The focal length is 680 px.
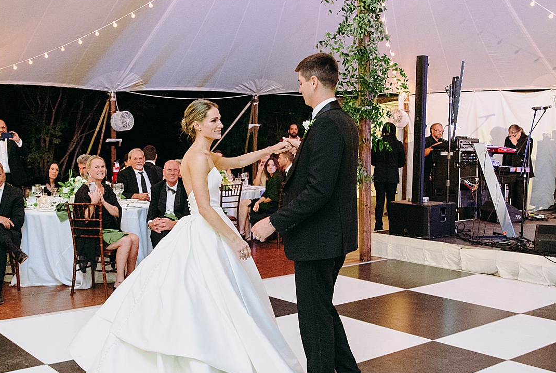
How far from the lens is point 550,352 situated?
4080 millimetres

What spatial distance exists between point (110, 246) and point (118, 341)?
9.38 feet

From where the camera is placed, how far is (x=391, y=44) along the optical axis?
1052cm

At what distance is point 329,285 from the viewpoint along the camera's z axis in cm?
303

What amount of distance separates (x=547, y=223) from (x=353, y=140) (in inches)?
291

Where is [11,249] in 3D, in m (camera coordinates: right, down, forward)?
(-2.24, 0.53, 5.63)

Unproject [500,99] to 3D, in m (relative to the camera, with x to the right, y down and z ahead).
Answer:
(3.72, -1.46, 11.63)

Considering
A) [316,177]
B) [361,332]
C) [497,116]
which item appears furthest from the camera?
[497,116]

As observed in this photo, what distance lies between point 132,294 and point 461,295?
129 inches

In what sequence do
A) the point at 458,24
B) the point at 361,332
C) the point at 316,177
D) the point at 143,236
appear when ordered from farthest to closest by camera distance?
the point at 458,24 > the point at 143,236 > the point at 361,332 > the point at 316,177

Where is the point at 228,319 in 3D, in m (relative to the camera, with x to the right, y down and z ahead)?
(-0.22, 0.59, 3.03)

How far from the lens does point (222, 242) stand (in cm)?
324

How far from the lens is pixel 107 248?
587 cm

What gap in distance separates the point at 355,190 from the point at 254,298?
2.28 feet

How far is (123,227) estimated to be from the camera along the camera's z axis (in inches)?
246

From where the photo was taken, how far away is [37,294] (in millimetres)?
5542

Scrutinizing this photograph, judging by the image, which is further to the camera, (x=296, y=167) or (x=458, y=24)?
(x=458, y=24)

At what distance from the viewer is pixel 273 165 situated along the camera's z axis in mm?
8572

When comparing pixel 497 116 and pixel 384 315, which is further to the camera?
pixel 497 116

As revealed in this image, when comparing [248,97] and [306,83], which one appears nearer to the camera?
[306,83]

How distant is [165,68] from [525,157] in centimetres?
532

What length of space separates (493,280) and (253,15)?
4997 mm

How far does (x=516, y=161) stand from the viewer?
10404 mm
